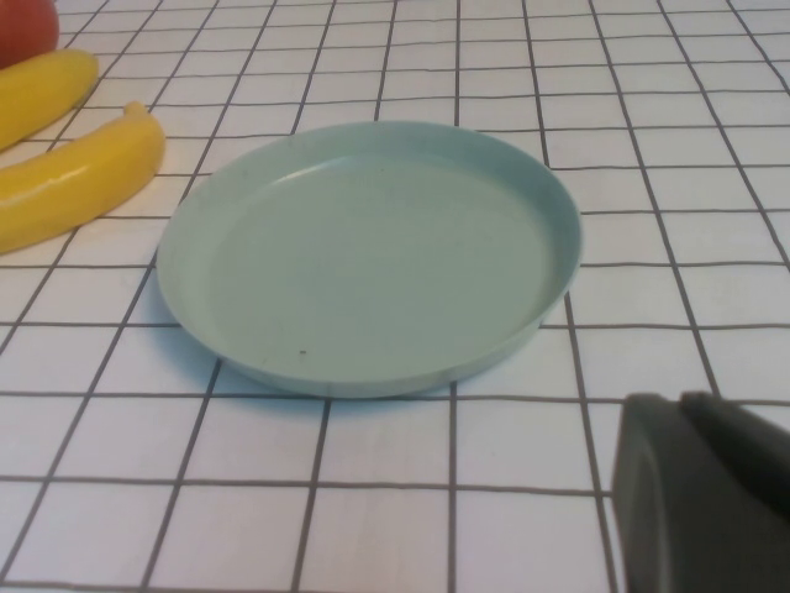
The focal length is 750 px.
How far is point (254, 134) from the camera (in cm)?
47.6
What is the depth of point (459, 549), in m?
0.255
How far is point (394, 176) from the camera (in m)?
0.420
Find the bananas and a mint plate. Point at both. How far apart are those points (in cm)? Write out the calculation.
Bananas: pixel (75, 172), depth ≈ 39.2 cm
Mint plate: pixel (369, 247), depth ≈ 37.5 cm
Gap in the image plane ≈ 15.8 cm
Depth gap = 39.2 - 37.5 = 1.7 cm
Total distance = sqrt(gap in the image plane^2 + depth gap^2) = sqrt(15.8^2 + 1.7^2) = 15.9 cm
